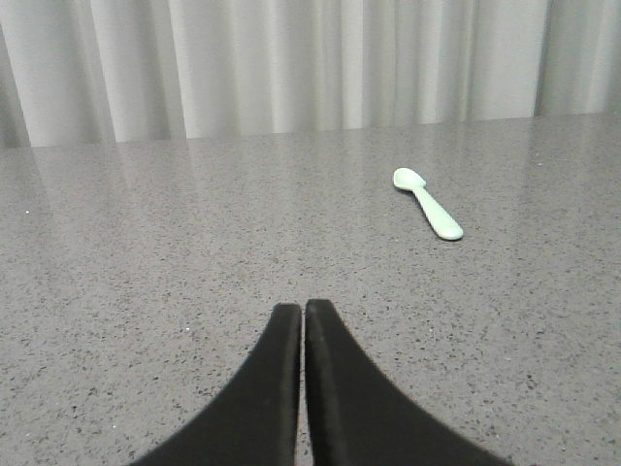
**Question:** If you measured straight from pixel (337, 51) to pixel (441, 237) with a ruler, what would you get? Tell me briefly.
**Answer:** ~464 mm

**Question:** If you measured straight from pixel (513, 170) to pixel (408, 60) with a ruler, what would you get? Tell me briefly.
**Answer:** ~312 mm

**Question:** If you measured straight from pixel (49, 343) to pixel (241, 249) with a ruler, what would you get? Tell me briefly.
**Answer:** ~161 mm

**Question:** Answer this for the image: pixel (408, 60) closer to the camera than pixel (441, 237)? Reply YES or NO.
**Answer:** NO

**Question:** Say which is more distant from the camera: pixel (337, 51) or pixel (49, 343). Tell me briefly.
**Answer:** Pixel (337, 51), by depth.

**Question:** Is distance camera to pixel (241, 249) smaller than 800 mm? Reply YES or NO.
**Answer:** YES

